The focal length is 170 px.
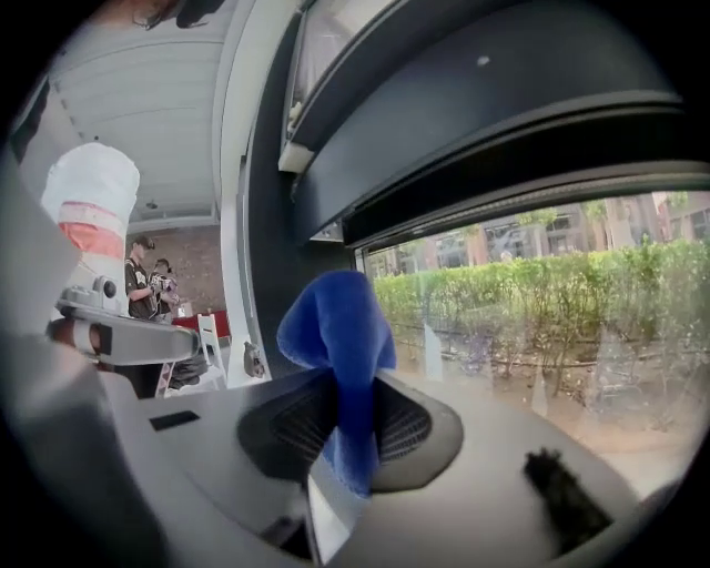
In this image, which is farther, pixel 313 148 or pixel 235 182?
pixel 235 182

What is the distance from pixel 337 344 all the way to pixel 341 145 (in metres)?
0.120

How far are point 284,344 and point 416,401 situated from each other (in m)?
0.094

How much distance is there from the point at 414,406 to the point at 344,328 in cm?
5.4

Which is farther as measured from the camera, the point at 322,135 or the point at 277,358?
the point at 277,358

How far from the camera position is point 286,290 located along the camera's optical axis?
0.148 metres

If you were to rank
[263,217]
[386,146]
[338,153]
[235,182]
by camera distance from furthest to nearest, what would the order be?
[235,182] > [263,217] > [338,153] > [386,146]

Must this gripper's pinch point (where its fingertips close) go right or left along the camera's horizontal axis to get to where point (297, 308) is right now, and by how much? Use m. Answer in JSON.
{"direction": "left", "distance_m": 0.033}

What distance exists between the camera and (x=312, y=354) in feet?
0.347

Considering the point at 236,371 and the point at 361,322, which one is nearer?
the point at 361,322

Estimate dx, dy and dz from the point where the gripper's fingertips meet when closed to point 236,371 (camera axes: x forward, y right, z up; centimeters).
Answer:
(101.3, -98.6, -66.7)

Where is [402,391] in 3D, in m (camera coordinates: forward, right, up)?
(0.069, 0.021, -0.050)

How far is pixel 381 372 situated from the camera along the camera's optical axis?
0.089 metres

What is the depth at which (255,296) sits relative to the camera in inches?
5.17

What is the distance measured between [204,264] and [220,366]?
8.497ft

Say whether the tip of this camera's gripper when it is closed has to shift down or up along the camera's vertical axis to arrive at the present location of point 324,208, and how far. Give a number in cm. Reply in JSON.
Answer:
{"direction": "up", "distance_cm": 10.5}

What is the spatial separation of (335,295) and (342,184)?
0.219ft

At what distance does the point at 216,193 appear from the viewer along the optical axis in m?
2.088

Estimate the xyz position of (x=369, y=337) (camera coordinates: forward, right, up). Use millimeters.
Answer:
(93, 8, -31)

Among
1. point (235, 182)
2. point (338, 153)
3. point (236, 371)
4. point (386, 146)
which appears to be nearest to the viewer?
point (386, 146)

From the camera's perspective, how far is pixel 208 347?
3.673ft

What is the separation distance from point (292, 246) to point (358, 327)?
0.104m

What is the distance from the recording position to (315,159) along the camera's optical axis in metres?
0.112

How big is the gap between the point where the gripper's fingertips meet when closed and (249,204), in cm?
15.5

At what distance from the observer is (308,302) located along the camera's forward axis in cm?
10.7

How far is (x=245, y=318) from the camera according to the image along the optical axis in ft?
7.184

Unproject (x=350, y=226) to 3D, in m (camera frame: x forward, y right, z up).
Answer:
(0.172, -0.007, 0.061)
